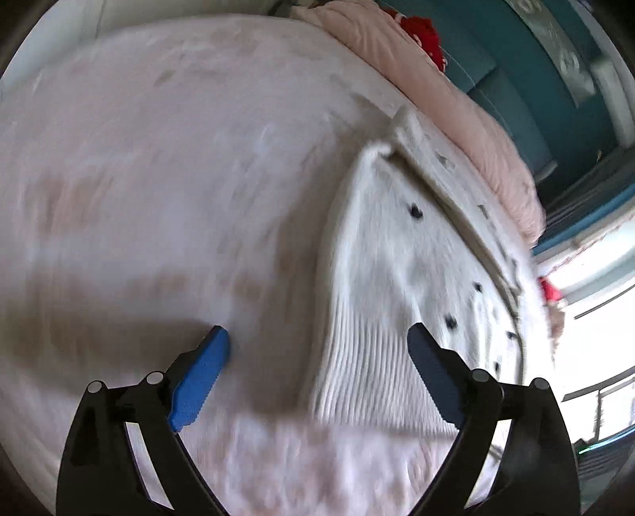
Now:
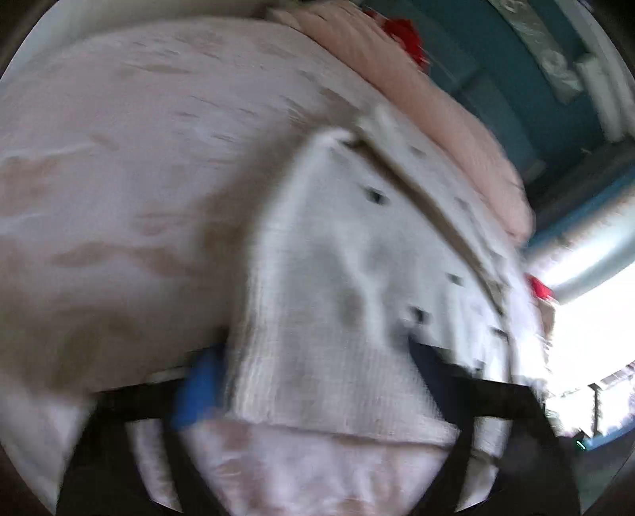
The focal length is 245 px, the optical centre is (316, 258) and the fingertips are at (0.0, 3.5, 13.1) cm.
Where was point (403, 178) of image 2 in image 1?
[434, 188]
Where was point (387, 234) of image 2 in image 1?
[425, 248]
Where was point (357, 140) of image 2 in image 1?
[394, 152]
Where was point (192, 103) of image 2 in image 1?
[242, 113]
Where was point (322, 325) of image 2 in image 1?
[384, 335]
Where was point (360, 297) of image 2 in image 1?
[408, 308]
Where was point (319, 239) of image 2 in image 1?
[374, 256]
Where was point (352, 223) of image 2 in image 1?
[397, 238]
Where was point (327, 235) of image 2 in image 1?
[380, 252]
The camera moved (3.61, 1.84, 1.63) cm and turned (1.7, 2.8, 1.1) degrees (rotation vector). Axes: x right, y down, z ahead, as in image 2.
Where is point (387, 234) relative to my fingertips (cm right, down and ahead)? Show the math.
In image 1: (425, 248)
Lens distortion: too large to triangulate
Depth by eye ≈ 22.7 cm
Right of the camera ≈ 6.8 cm
Down from the camera ≈ -2.2 cm
Offset = (right, down, depth) - fingertips = (6.8, -2.2, 22.7) - (0.0, 3.5, 13.1) = (6.8, -5.7, 9.6) cm
Between the fingers? no
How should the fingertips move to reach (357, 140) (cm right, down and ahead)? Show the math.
In image 1: (394, 152)
Lens distortion: too large to triangulate
Depth by eye ≈ 28.4 cm
Right of the camera ≈ 5.3 cm
Down from the camera ≈ -15.0 cm
Offset = (right, down, depth) - fingertips = (5.3, -15.0, 28.4) - (0.0, 3.5, 13.1) = (5.3, -18.5, 15.3) cm
Between the fingers? no
